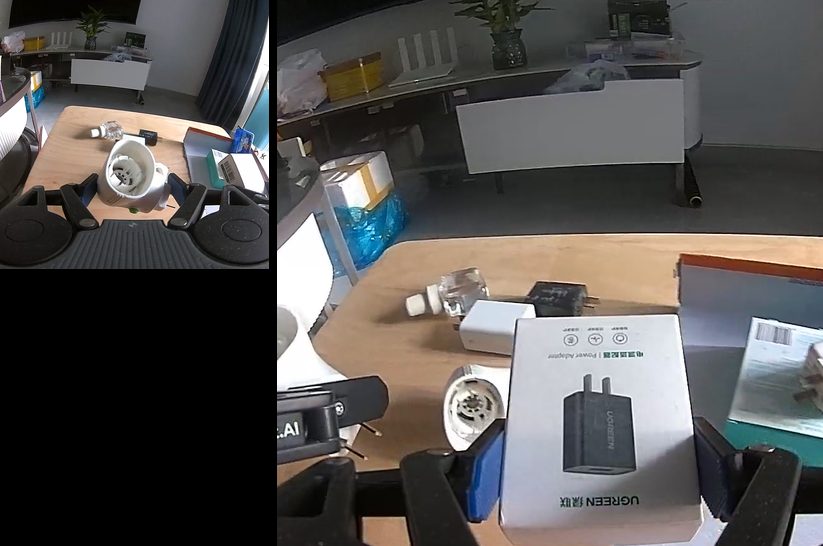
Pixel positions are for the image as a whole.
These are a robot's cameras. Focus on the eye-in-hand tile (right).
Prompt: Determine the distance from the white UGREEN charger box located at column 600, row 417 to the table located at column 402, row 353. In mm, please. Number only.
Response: 303

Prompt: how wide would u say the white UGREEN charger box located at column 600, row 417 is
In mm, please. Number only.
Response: 48

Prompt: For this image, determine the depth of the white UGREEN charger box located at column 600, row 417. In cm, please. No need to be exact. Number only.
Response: 12

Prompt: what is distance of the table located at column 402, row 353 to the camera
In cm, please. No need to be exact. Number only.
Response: 38

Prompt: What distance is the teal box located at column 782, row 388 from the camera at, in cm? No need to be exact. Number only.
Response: 27

